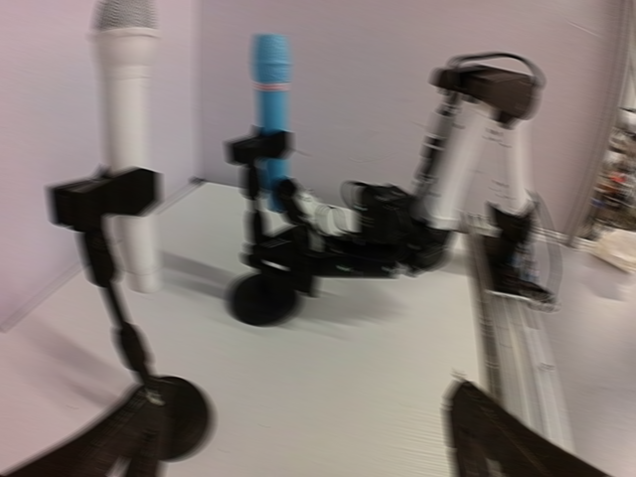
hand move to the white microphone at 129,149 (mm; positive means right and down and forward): -126, -50, +154
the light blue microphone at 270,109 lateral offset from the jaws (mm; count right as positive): -47
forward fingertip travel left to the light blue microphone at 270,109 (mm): 362
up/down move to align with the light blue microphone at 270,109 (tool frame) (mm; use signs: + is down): -55
